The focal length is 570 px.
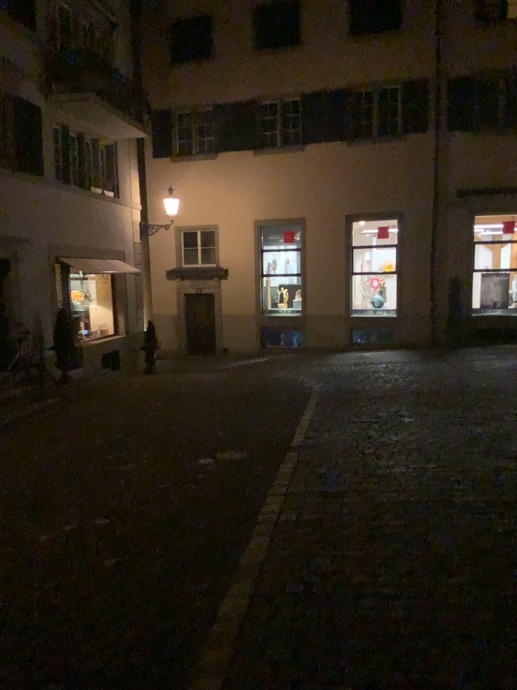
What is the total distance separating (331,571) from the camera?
3285mm

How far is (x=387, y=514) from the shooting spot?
410 centimetres

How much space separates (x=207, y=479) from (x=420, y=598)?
241cm

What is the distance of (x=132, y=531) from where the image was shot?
393cm

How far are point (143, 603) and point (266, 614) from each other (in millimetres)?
661

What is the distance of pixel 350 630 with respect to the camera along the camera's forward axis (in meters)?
2.68

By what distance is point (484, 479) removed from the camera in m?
4.73

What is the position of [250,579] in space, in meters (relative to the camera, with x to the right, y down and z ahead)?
(-0.04, 1.37, 3.24)

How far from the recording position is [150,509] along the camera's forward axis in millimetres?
4309

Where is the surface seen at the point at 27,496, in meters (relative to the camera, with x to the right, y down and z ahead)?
(-1.81, 1.25, 4.50)

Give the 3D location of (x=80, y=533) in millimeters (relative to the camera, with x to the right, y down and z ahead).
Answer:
(-1195, 1327, 3871)

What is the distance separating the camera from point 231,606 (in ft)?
9.67

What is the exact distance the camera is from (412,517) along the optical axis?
4023mm

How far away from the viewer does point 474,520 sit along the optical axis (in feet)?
12.9
